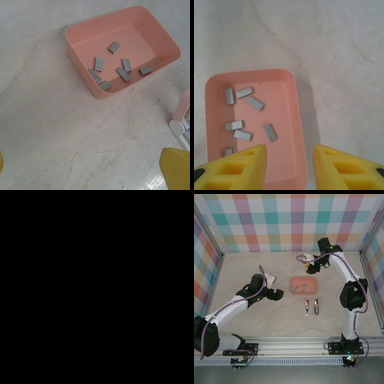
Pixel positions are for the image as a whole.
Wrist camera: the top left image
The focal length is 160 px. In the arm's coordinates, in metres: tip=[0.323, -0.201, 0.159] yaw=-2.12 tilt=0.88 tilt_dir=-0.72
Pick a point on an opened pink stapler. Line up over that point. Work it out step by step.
Opened pink stapler: pixel (186, 121)
Spot straight below the gripper: (60, 161)
Error right in the image ≈ 0.199 m
Error up in the image ≈ 0.060 m
Image right, in the arm's axes = (cos(yaw), sin(yaw)) = (cos(-2.12), sin(-2.12)) = (-0.522, -0.853)
Image up, in the arm's axes = (-sin(yaw), cos(yaw)) = (0.853, -0.522)
Move = error right · image right + error up · image up = 0.199 · (-0.522, -0.853) + 0.060 · (0.853, -0.522) = (-0.053, -0.201) m
Goal = tip + move = (0.323, -0.201) + (-0.053, -0.201) = (0.270, -0.402) m
Length of the move = √((-0.053)² + (-0.201)²) = 0.208 m
Already lined up (within 0.02 m)? 0.208 ≥ 0.02, so no
